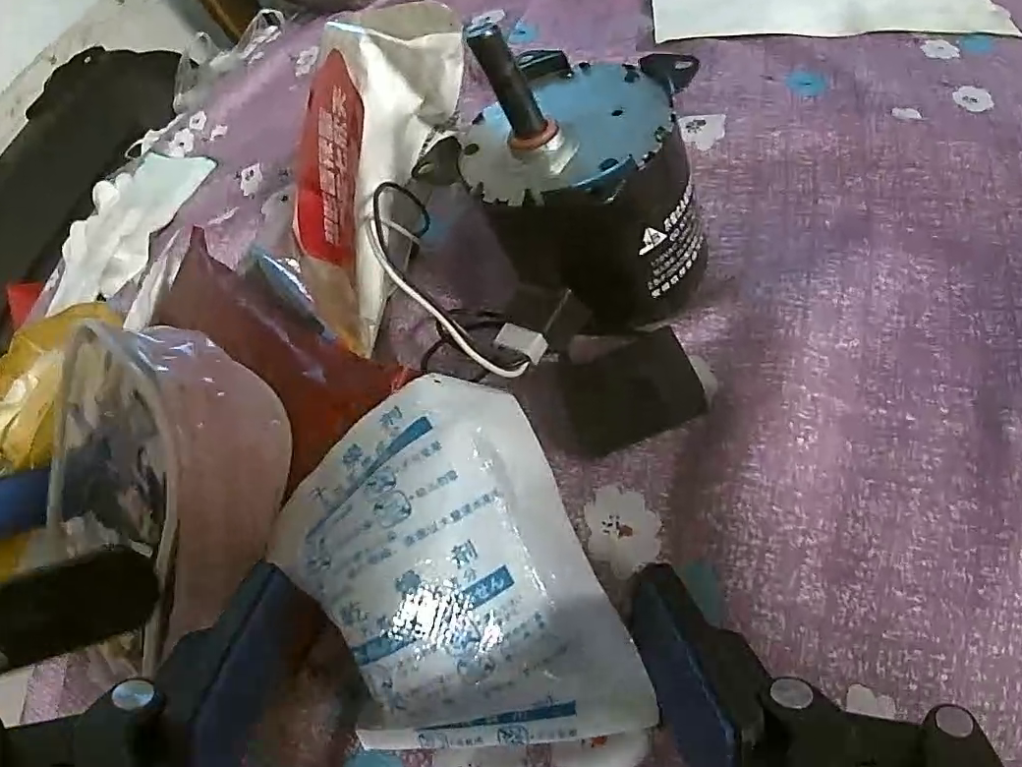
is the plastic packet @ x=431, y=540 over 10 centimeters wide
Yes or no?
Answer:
No
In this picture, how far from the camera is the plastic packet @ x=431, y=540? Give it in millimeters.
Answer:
Close to 104 millimeters.
